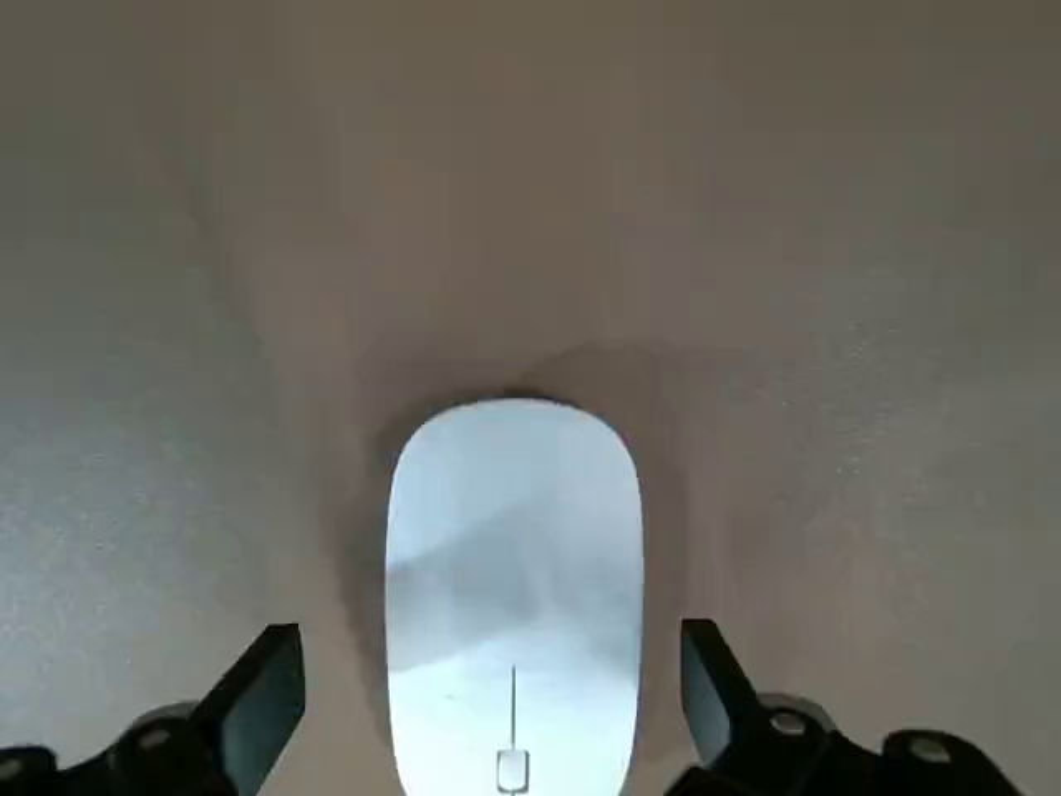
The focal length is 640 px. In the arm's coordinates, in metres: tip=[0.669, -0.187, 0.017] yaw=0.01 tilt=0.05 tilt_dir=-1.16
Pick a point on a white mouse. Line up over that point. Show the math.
White mouse: pixel (516, 582)
Spot straight below the gripper: (497, 625)
Error right in the image ≈ 0.005 m
Error up in the image ≈ 0.017 m
Image right, in the arm's axes = (cos(yaw), sin(yaw)) = (cos(0.01), sin(0.01)) = (1.000, 0.010)
Image up, in the arm's axes = (-sin(yaw), cos(yaw)) = (-0.010, 1.000)
Move = error right * image right + error up * image up = 0.005 * (1.000, 0.010) + 0.017 * (-0.010, 1.000) = (0.005, 0.017) m
New position = tip + move = (0.669, -0.187) + (0.005, 0.017) = (0.674, -0.170) m
Distance to move = sqrt(0.005^2 + 0.017^2) = 0.018 m
Lined up to begin with (within 0.02 m)? 0.018 < 0.02, so yes
